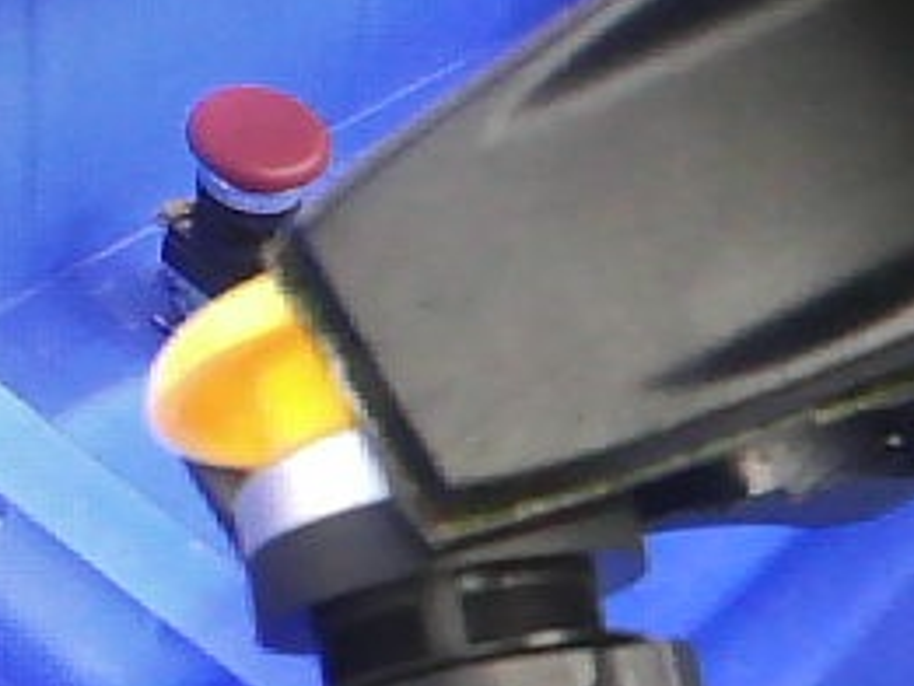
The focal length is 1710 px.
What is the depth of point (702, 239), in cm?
11.3
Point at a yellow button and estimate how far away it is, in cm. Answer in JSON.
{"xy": [246, 390], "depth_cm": 11.5}
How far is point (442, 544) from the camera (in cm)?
11.2
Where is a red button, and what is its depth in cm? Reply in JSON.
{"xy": [253, 134], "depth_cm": 46.0}
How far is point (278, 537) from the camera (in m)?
0.116
